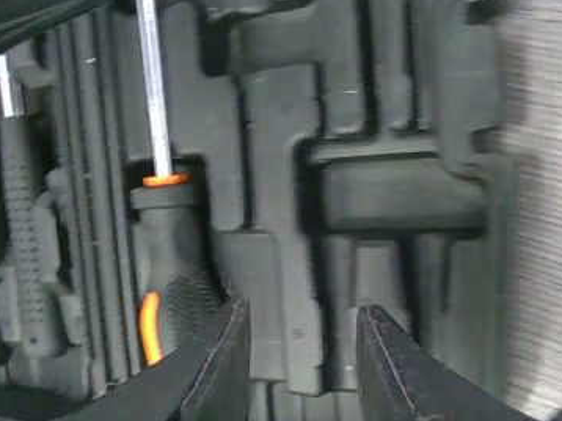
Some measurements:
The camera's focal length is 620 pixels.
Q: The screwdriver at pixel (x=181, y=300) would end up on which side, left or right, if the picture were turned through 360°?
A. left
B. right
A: A. left
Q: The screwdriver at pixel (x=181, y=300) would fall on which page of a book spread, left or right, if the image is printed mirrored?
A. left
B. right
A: B. right
